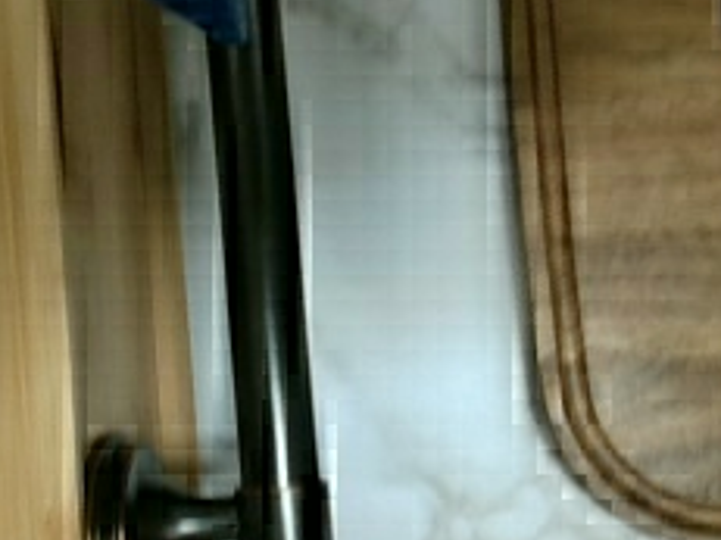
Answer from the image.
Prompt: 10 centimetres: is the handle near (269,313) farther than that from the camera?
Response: Yes

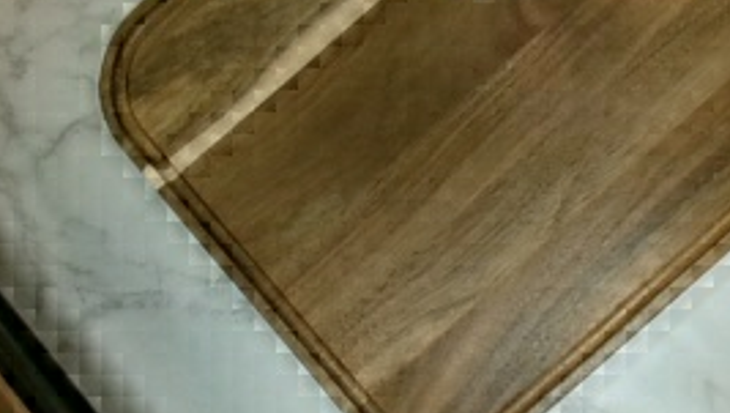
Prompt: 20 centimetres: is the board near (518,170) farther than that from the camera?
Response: Yes

